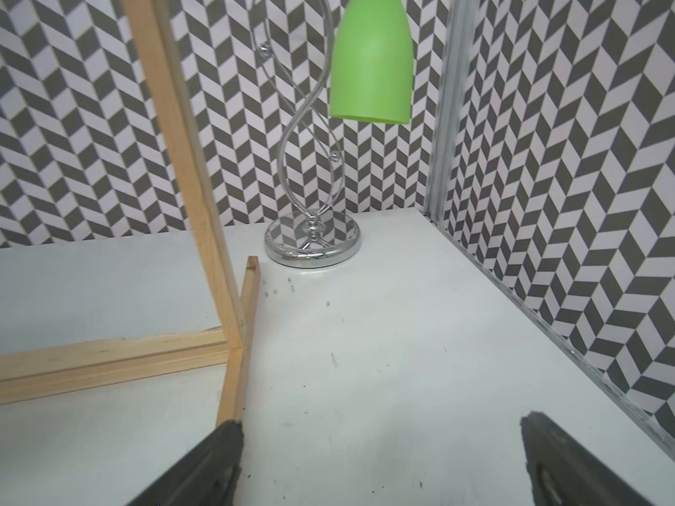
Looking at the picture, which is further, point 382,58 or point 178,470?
point 382,58

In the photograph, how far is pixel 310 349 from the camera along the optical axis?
0.271m

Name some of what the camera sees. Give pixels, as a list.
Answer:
- silver wire stand (311, 246)
- upturned green glass (370, 61)

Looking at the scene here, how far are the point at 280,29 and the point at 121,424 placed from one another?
447 millimetres

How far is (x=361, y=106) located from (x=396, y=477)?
0.270m

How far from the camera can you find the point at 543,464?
2.94 inches

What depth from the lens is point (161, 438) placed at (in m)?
0.214

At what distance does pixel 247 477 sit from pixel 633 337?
1.176ft

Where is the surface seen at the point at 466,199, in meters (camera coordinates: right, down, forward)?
(0.226, -0.086, 0.473)

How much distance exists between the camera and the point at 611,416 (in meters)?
0.211

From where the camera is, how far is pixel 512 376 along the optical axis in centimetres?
24.2

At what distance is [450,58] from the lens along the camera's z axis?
0.442 meters

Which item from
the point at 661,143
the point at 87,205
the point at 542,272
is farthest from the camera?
the point at 87,205

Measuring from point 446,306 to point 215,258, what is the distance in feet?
0.816

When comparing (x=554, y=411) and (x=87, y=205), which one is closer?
(x=554, y=411)

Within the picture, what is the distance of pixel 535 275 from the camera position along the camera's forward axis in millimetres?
350

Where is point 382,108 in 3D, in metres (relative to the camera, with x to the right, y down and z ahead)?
(0.041, -0.118, 0.250)

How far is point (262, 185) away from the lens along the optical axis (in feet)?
1.614
